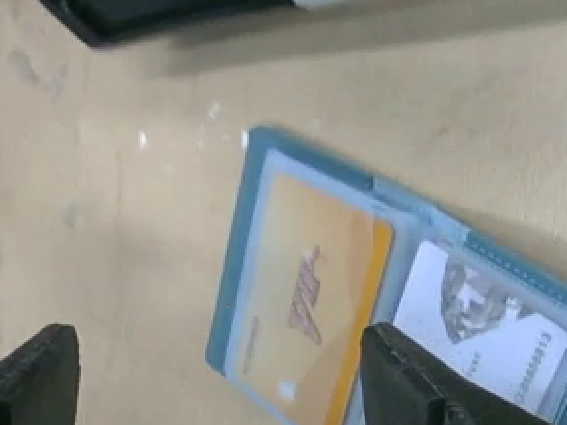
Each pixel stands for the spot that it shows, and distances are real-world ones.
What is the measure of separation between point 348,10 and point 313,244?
3.06 inches

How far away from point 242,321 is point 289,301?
0.097 feet

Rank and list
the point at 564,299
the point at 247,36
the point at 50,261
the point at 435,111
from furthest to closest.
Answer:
the point at 50,261 > the point at 247,36 > the point at 435,111 > the point at 564,299

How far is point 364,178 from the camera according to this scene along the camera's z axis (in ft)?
0.843

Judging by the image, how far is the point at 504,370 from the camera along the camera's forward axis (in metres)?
0.211

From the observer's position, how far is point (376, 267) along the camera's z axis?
0.811ft

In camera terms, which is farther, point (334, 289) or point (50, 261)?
point (50, 261)

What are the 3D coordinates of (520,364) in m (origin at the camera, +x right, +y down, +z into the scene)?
(0.062, 0.040, 0.207)

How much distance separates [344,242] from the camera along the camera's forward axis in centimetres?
25.6

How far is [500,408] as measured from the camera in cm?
10.0

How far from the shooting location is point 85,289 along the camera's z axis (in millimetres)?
410

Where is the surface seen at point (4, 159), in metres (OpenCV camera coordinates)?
(-0.171, -0.033, 0.468)

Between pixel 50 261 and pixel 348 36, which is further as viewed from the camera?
pixel 50 261

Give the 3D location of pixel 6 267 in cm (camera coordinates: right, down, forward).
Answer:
(-17.7, 3.5, 48.3)

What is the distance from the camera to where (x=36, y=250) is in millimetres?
448

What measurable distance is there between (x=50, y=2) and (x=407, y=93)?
0.475ft

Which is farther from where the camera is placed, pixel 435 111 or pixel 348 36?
pixel 348 36

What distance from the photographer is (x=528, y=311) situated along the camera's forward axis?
206mm

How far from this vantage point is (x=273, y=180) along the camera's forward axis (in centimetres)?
28.4

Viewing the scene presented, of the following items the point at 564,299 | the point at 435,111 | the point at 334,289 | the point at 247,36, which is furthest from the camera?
the point at 247,36

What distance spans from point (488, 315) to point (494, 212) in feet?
0.101

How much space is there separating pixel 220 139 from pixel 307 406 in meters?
0.111

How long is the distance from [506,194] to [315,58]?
86 millimetres
